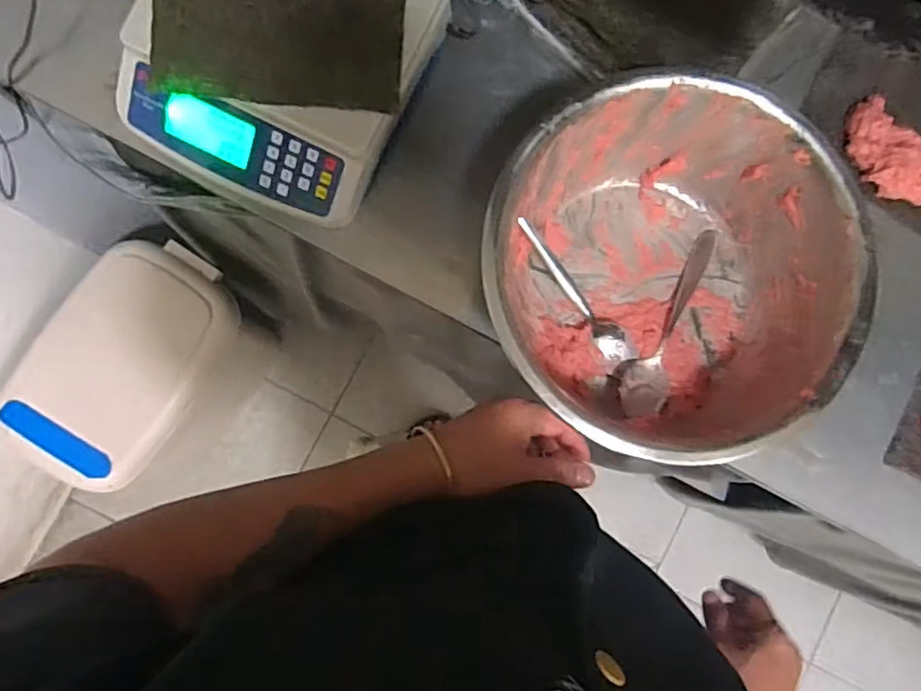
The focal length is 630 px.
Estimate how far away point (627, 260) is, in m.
0.46
